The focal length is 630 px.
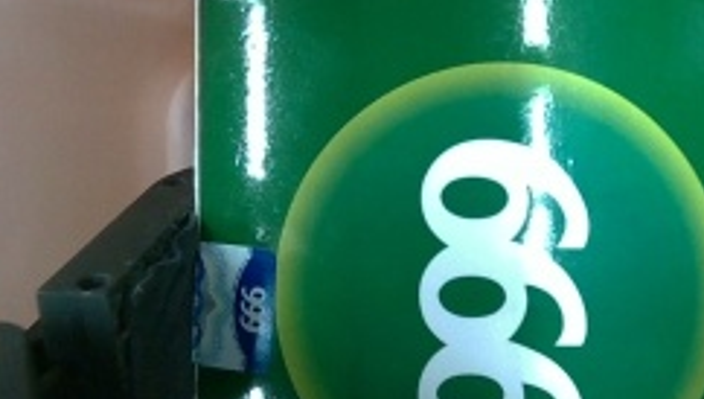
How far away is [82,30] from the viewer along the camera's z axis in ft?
0.558

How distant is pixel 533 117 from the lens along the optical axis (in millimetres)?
73

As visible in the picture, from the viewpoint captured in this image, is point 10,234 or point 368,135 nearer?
point 368,135

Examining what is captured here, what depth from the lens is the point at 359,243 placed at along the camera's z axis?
0.077 m

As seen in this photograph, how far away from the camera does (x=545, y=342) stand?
0.075 meters

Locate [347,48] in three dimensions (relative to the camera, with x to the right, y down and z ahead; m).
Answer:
(0.000, -0.018, 0.075)

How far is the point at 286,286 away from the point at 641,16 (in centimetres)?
5.3

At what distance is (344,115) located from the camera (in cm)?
7.6

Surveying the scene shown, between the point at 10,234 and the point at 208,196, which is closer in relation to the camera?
the point at 208,196

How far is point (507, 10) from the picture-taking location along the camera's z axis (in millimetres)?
72

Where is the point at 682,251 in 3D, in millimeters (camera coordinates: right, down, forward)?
(40, 6, 72)

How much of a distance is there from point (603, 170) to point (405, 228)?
2.5 centimetres

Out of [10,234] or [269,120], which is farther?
[10,234]

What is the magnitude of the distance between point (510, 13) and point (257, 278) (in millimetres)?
44

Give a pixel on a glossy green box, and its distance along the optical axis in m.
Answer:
(496,138), 0.074 m

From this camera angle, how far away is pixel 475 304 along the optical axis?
75 millimetres

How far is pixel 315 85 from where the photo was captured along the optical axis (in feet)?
0.251

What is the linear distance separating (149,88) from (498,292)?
0.124 meters
